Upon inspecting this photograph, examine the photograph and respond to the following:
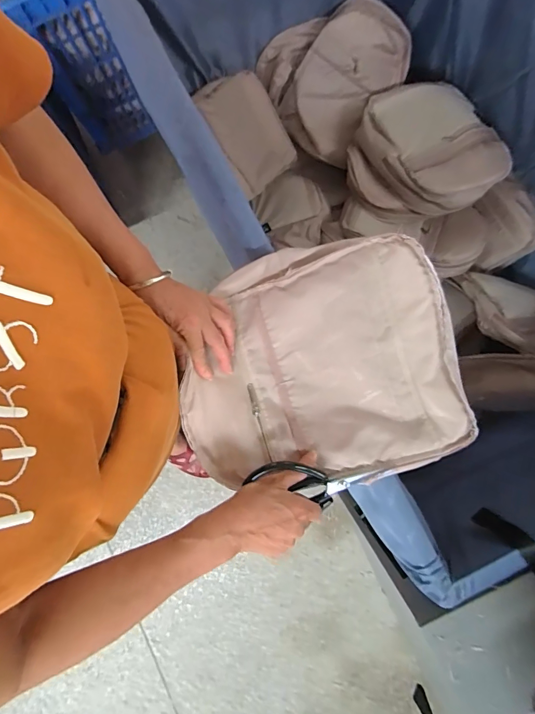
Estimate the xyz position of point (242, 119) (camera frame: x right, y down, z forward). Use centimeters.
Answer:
(-7.0, -65.9, 105.5)

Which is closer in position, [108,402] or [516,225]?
[108,402]

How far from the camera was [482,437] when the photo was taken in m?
0.946

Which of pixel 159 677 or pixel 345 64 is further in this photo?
pixel 159 677

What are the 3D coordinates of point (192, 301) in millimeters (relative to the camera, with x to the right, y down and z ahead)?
(-91, -68, 464)

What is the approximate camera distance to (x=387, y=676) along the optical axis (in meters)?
1.143

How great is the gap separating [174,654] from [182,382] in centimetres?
112.3

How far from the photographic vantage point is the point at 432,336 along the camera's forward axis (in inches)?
19.18

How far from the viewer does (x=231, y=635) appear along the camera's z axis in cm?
118.1

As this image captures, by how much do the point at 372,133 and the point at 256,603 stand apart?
1.393 metres

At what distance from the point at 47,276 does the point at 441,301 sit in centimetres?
44.1

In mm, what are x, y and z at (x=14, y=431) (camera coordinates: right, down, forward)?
(-146, 43, 222)

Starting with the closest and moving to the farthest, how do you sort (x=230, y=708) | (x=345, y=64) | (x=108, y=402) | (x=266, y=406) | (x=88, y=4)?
1. (x=108, y=402)
2. (x=266, y=406)
3. (x=88, y=4)
4. (x=345, y=64)
5. (x=230, y=708)

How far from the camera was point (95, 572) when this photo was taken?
1.215ft

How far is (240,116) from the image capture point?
1050 millimetres

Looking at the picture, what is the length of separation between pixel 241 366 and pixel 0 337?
1.052 feet

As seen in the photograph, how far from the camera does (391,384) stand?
491 mm

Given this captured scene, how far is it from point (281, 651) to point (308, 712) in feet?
0.581

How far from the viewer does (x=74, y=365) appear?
0.256 meters

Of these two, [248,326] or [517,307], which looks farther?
[517,307]

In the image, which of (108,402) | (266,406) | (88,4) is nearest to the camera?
(108,402)

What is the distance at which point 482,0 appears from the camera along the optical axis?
35.64 inches

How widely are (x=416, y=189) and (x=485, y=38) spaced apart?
16.11 inches
